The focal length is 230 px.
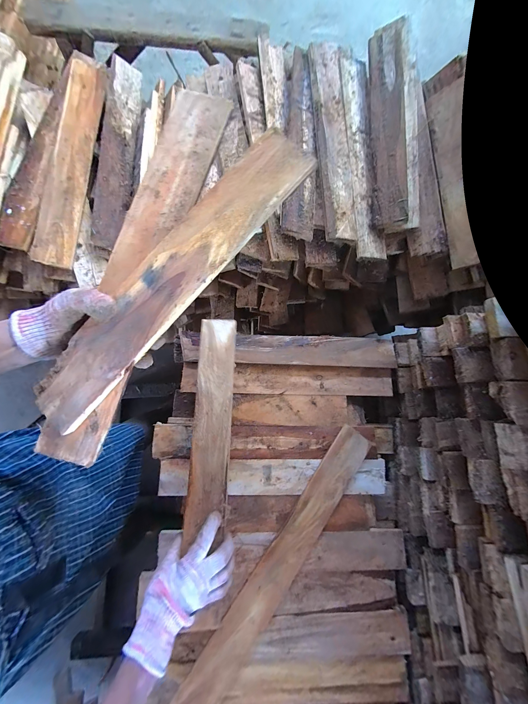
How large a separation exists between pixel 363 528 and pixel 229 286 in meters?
0.69

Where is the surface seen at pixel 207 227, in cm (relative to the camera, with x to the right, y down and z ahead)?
(-6.6, -14.5, 27.4)

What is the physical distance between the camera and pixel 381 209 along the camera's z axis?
52.5 cm

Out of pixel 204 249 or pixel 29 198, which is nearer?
pixel 204 249

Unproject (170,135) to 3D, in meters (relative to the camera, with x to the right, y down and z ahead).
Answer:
(-0.118, -0.274, 0.296)

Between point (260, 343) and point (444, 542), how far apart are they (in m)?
0.53

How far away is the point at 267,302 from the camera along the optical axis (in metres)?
0.66

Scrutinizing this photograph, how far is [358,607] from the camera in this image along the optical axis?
18.48 inches

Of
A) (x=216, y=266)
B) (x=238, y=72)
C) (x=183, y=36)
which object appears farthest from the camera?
(x=183, y=36)

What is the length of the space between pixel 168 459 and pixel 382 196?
751mm

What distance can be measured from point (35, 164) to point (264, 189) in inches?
24.34

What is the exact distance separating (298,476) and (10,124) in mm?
1066

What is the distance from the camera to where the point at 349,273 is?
0.62 m

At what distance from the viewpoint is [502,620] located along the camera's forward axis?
33.1 cm

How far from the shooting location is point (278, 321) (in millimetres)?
778

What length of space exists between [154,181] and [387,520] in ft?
2.55

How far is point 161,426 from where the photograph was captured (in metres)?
0.53

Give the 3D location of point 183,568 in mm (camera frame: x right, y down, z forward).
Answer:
(-121, 326, 354)

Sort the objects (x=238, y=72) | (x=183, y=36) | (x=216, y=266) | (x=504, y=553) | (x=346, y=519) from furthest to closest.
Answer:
(x=183, y=36), (x=238, y=72), (x=346, y=519), (x=504, y=553), (x=216, y=266)

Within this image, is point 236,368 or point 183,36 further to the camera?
point 183,36

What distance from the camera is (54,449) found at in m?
0.28

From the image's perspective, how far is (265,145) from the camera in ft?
0.91
